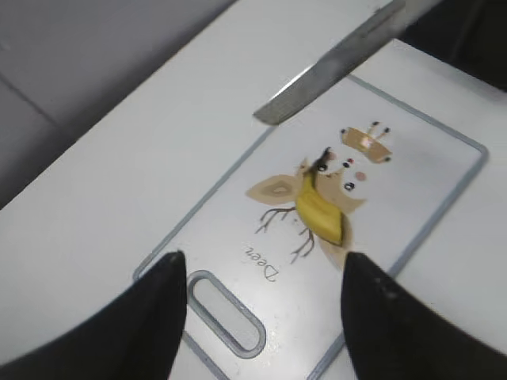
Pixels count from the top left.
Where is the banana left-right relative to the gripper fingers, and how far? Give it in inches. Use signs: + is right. 2.5
